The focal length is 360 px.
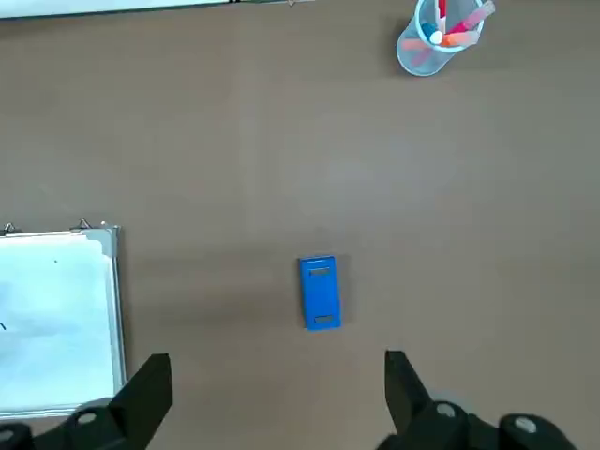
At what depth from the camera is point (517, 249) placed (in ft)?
1.867

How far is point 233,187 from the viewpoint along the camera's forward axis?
567mm

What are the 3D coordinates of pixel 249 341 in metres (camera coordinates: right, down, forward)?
(-0.082, 0.184, 0.579)

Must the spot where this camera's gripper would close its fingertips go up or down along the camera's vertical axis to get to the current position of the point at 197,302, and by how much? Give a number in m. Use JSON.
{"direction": "down", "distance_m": 0.066}

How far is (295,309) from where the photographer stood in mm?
576

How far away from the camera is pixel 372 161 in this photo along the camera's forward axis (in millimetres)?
564

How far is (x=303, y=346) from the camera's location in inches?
22.79

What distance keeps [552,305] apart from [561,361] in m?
0.093

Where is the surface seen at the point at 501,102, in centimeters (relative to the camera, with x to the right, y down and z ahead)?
(31.0, -19.2, 55.8)

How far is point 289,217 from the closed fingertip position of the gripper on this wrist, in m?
0.419

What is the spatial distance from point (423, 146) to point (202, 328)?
0.450 m

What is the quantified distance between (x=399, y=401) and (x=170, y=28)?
0.616m

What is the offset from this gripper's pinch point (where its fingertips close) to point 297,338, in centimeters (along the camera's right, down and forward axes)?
(0.3, 12.4, 42.3)

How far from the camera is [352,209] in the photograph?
568mm

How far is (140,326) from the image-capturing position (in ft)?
1.901

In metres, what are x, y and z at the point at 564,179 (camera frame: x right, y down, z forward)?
(0.412, -0.074, 0.563)

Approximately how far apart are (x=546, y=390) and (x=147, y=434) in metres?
0.670

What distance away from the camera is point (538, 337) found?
1.888 ft

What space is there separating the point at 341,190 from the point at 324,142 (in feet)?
0.262

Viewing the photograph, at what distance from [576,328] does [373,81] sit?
50.7 centimetres

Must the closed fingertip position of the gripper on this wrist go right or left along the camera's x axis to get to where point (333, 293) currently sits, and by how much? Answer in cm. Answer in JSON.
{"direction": "right", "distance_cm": 5.6}

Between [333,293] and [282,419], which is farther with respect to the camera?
[282,419]

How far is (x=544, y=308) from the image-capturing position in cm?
57.3
